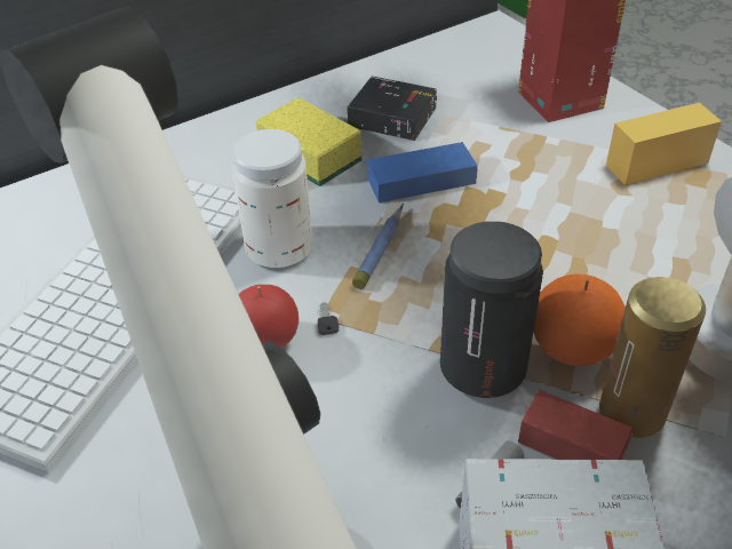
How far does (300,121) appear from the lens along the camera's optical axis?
0.938 metres

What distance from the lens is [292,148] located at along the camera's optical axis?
0.761 metres

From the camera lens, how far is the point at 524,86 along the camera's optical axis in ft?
3.363

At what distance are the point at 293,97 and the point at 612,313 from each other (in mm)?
529

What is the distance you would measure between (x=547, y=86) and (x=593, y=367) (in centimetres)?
38.7

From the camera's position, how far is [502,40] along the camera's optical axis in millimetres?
1138

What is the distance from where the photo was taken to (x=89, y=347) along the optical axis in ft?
2.417

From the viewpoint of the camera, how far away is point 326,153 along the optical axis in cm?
89.8

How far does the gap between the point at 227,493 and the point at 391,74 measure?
34.32 inches

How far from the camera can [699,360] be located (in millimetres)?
714

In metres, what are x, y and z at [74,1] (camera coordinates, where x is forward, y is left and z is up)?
(0.875, 0.301, 0.282)

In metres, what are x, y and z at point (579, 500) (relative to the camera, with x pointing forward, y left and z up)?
(0.542, -0.137, -0.145)

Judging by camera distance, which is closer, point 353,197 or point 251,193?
point 251,193

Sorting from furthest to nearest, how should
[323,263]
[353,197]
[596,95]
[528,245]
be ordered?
1. [596,95]
2. [353,197]
3. [323,263]
4. [528,245]

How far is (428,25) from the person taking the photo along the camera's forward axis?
1.166 m

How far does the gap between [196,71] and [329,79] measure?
173 millimetres

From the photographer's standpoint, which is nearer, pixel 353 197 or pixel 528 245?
pixel 528 245

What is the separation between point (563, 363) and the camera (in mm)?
713

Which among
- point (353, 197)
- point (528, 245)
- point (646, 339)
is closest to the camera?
point (646, 339)

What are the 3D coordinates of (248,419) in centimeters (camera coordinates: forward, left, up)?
(29.3, 4.1, -5.0)

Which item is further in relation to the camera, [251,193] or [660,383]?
[251,193]

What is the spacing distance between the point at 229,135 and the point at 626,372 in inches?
22.04

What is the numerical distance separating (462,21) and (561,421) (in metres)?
0.721
